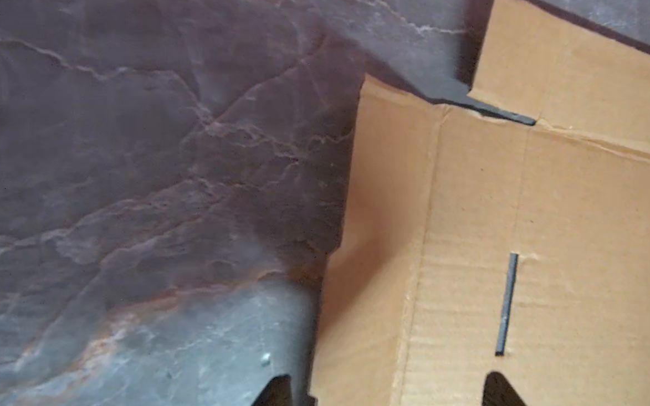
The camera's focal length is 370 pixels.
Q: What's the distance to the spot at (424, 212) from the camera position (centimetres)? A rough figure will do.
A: about 13 centimetres
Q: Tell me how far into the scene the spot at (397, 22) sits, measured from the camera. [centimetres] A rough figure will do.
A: about 13 centimetres
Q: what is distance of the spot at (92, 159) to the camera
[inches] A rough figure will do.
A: about 5 inches
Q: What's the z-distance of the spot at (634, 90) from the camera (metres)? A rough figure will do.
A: about 0.14 metres
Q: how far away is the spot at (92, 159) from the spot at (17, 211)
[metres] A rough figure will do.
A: about 0.02 metres
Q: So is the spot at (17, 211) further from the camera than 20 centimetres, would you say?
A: no
